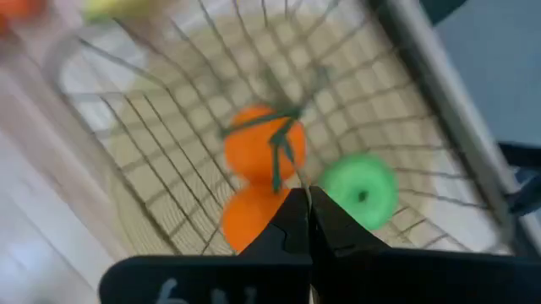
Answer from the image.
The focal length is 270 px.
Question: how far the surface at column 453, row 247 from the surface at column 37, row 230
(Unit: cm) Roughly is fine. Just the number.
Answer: 50

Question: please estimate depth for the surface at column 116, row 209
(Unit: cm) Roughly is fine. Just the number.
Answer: 31

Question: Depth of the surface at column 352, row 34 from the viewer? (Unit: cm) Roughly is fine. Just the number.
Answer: 30

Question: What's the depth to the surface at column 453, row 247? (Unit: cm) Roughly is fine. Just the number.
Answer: 34

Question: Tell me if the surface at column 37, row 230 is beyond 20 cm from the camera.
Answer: yes

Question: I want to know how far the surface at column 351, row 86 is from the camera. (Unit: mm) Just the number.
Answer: 306

